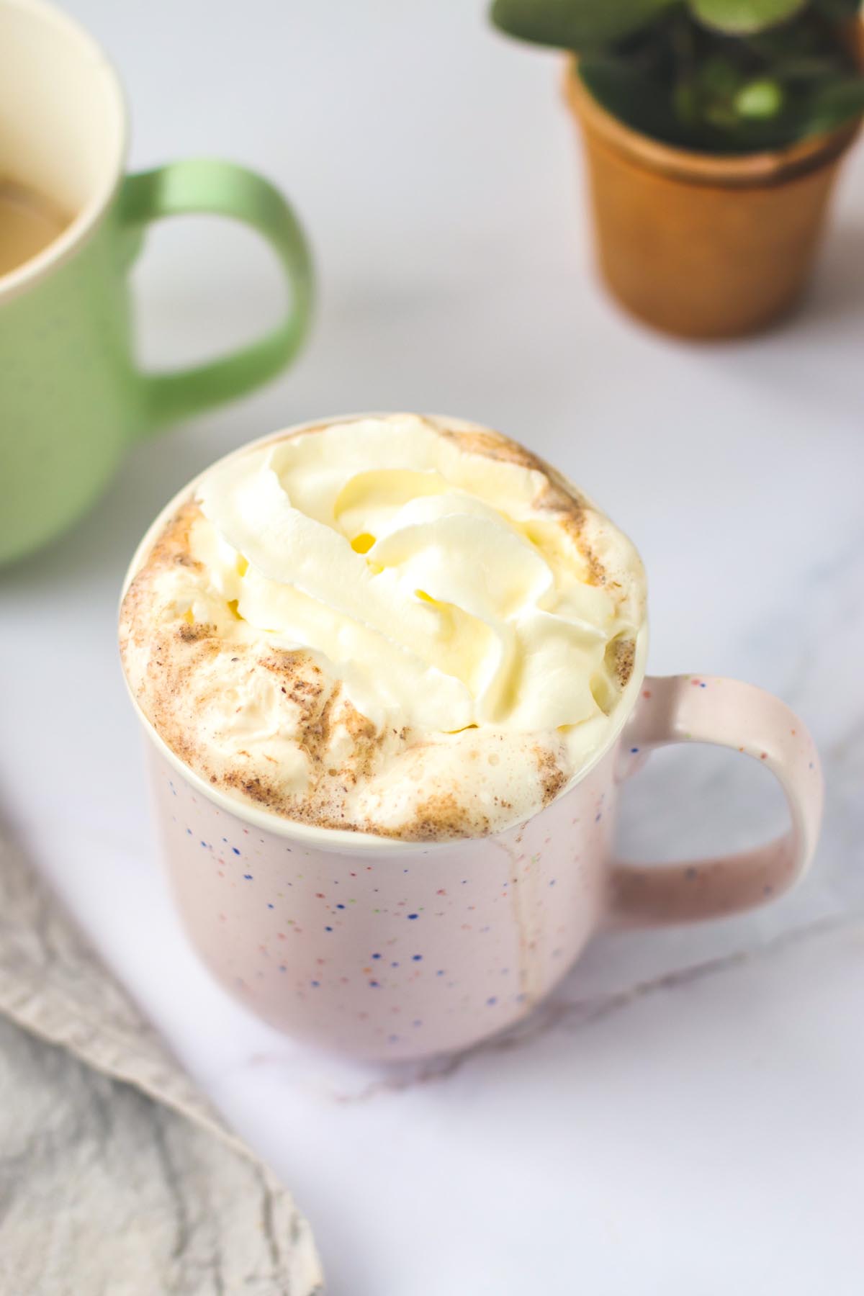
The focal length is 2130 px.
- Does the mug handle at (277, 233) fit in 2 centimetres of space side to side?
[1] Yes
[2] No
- [2] No
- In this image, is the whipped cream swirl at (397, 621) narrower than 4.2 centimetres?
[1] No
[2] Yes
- [1] No
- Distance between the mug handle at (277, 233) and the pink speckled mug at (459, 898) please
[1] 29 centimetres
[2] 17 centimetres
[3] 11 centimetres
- [2] 17 centimetres
